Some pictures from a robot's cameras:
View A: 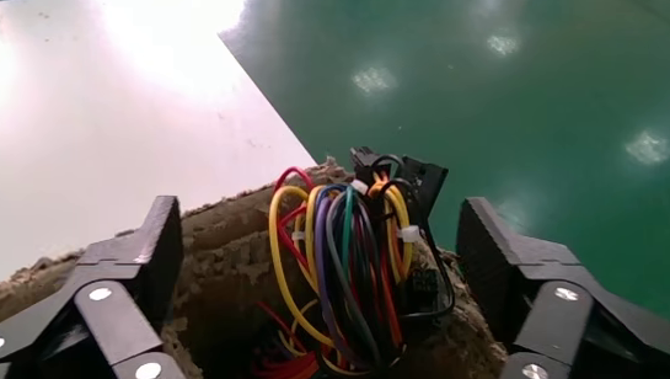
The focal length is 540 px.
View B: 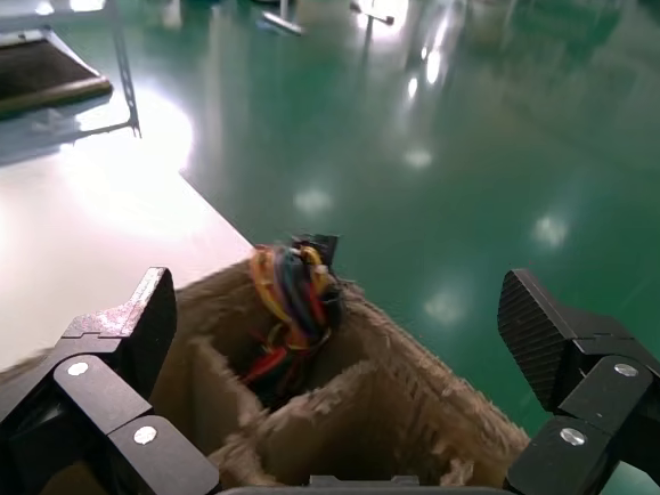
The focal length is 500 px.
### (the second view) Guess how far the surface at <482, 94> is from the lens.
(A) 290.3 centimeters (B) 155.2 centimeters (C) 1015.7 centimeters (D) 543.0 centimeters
(A)

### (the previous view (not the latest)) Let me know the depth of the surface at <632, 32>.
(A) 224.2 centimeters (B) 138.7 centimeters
(A)

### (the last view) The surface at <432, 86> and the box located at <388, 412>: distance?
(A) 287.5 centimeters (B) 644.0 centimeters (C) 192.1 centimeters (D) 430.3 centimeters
(A)

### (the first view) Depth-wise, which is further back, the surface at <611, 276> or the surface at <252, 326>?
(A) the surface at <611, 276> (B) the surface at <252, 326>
(A)

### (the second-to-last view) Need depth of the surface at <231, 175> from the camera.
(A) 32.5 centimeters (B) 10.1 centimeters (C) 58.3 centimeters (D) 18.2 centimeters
(C)

